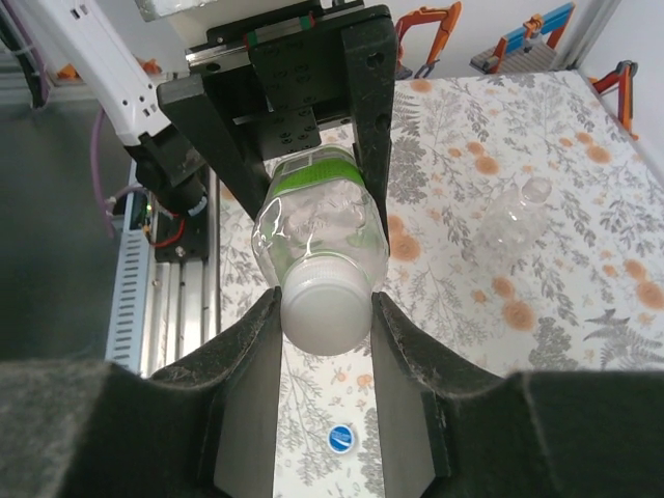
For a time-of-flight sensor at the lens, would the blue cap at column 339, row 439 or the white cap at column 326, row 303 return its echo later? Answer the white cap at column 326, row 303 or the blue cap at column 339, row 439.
the blue cap
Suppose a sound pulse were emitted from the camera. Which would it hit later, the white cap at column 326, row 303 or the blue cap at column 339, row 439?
the blue cap
